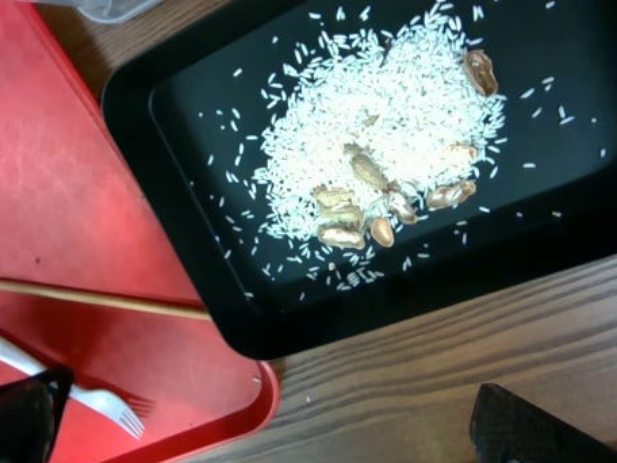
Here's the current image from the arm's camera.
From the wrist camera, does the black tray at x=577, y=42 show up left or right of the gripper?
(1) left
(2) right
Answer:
2
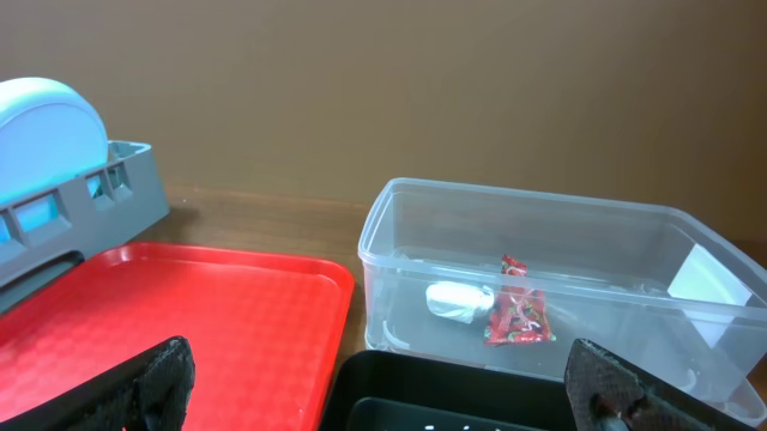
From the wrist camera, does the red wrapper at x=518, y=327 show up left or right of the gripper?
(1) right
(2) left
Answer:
1
